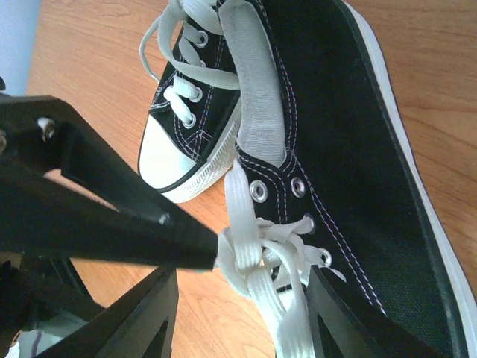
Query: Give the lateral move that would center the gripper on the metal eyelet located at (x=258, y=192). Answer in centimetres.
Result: right by 0.7 cm
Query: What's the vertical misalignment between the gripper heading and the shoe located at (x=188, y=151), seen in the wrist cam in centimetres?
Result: up by 0.6 cm
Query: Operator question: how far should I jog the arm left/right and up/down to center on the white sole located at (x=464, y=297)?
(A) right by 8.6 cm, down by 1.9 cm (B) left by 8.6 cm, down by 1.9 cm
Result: (A) right by 8.6 cm, down by 1.9 cm
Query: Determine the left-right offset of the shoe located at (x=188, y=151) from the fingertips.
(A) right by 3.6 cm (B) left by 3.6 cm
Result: (B) left by 3.6 cm
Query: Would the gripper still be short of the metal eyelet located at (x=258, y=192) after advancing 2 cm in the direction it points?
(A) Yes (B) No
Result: (A) Yes
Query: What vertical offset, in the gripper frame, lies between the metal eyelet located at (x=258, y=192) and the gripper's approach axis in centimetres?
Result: up by 1.2 cm
